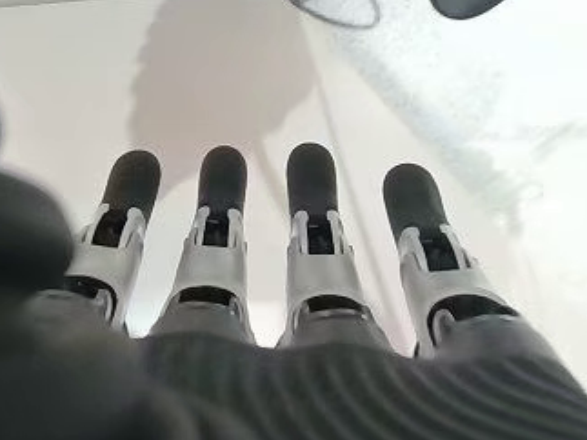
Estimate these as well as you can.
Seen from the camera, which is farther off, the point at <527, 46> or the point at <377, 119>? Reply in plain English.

It's the point at <527, 46>.

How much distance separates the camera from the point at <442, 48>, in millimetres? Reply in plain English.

I'd say 535 mm.

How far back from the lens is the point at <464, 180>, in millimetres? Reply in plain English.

About 585 mm from the camera.

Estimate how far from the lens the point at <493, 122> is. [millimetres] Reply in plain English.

Roughly 557 mm from the viewpoint.

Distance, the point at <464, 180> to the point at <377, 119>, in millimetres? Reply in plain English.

Approximately 176 mm.

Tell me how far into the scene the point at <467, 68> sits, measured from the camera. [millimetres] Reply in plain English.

Looks like 540 mm.

